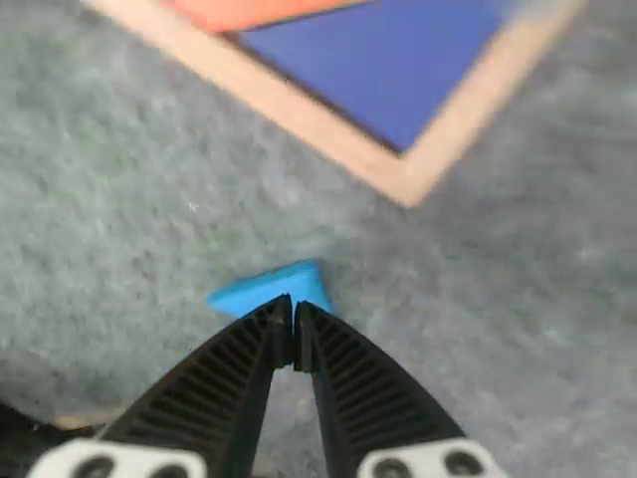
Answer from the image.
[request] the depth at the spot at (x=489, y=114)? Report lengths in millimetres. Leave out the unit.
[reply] 106
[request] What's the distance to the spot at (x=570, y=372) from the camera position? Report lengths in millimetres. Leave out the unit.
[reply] 152
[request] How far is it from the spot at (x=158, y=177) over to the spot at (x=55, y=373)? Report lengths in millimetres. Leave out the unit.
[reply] 93
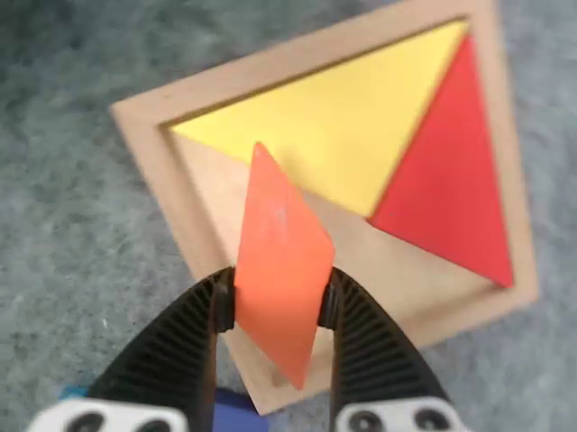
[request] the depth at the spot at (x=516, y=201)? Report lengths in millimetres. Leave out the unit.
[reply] 152
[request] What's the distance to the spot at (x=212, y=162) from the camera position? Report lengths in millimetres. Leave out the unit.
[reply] 128
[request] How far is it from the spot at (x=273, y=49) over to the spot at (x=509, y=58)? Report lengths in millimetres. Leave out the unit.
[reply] 85
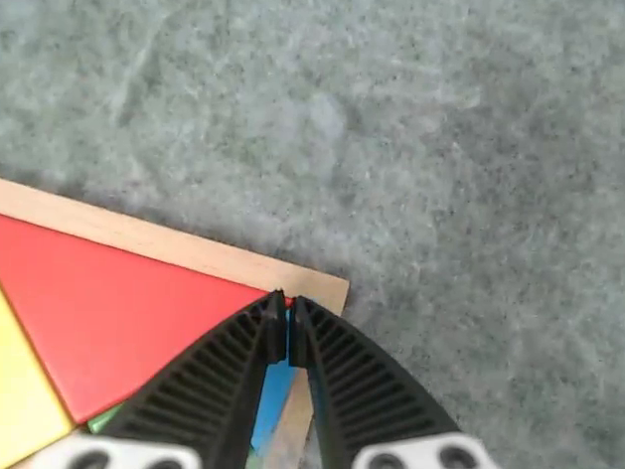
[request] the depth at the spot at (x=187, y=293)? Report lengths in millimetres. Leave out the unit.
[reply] 132
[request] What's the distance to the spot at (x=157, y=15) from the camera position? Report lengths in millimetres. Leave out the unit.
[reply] 145
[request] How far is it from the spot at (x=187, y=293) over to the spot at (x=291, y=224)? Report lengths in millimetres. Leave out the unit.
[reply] 38
